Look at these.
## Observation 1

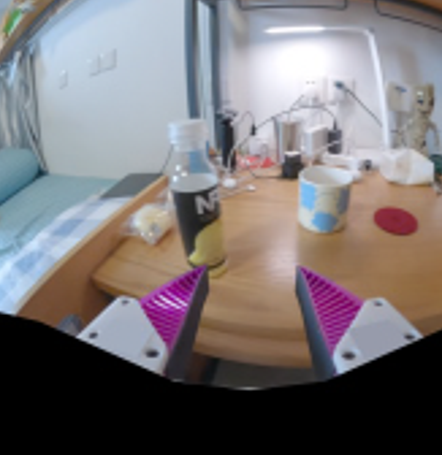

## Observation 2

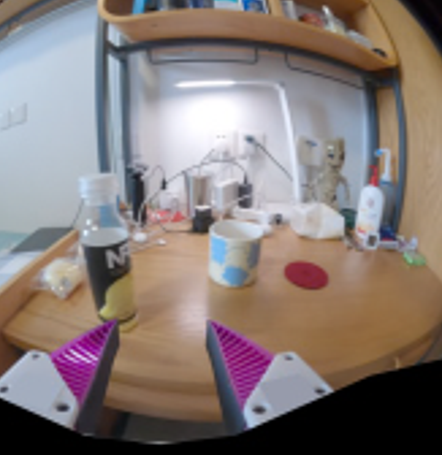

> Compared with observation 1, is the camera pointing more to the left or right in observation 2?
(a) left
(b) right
b
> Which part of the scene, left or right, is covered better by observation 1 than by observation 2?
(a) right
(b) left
b
